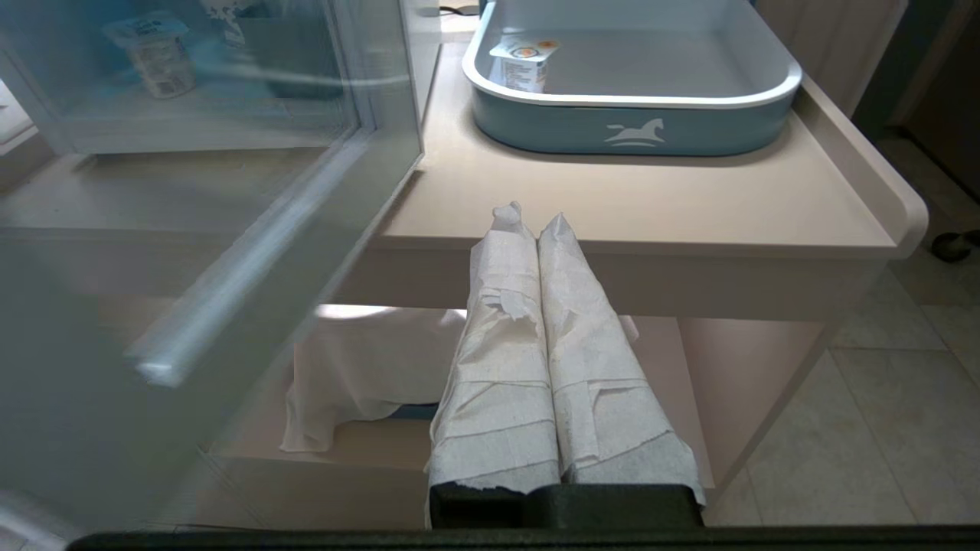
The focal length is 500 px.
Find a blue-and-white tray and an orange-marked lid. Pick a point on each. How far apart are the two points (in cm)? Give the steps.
Blue-and-white tray: at (635, 129), depth ≈ 46.8 cm
Orange-marked lid: at (524, 65), depth ≈ 51.1 cm
Difference in the image plane ≈ 12.9 cm
Depth difference = 51.1 - 46.8 = 4.3 cm
Straight-line distance = √(difference in the image plane² + depth difference²) = √(12.9² + 4.3²) = 13.6 cm
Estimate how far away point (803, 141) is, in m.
0.493
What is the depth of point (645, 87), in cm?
59.3
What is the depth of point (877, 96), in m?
1.971
